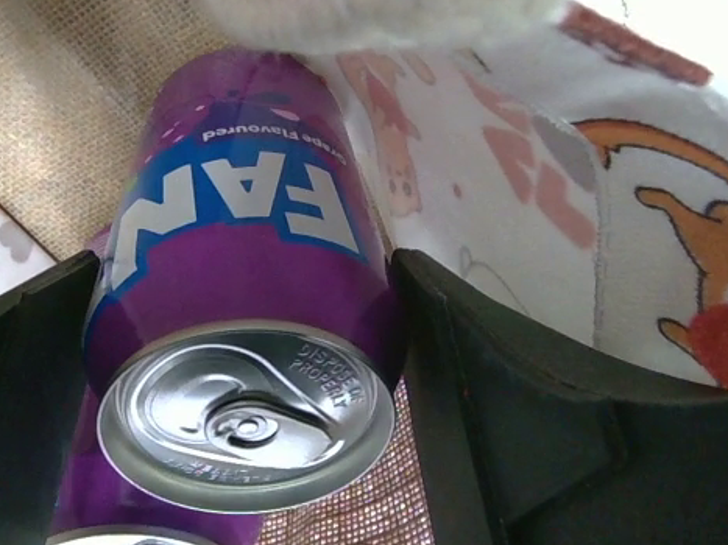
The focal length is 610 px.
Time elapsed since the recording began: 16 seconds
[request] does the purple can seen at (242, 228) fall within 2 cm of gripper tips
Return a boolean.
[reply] False
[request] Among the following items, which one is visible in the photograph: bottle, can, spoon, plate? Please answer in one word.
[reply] Can
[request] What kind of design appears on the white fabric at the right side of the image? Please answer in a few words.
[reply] Cartoon-like printed figures
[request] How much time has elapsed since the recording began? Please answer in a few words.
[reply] 16 seconds
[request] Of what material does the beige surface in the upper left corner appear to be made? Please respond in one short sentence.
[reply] It appears to be made of a coarse woven fabric resembling burlap.
